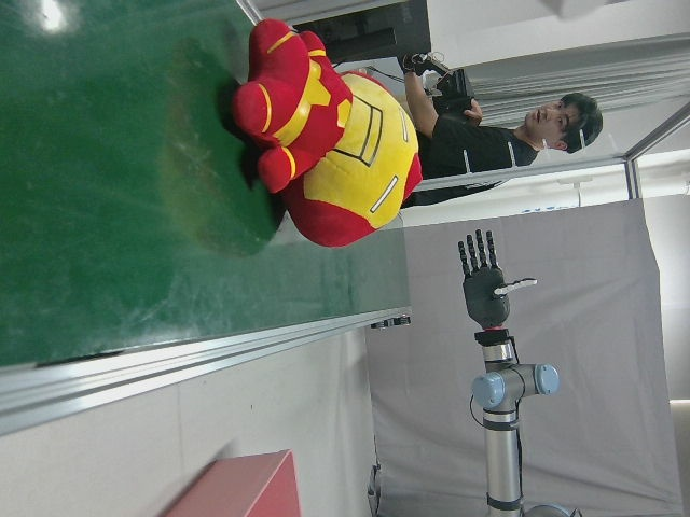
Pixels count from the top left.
Between the surface at (203,106) and the surface at (463,477), the one closer to the camera is the surface at (203,106).
The surface at (110,214) is at a depth of 20.6 centimeters.
The estimated depth of the surface at (169,148) from the camera is 25.6 centimeters.
The depth of the surface at (469,416) is 167.0 centimeters.
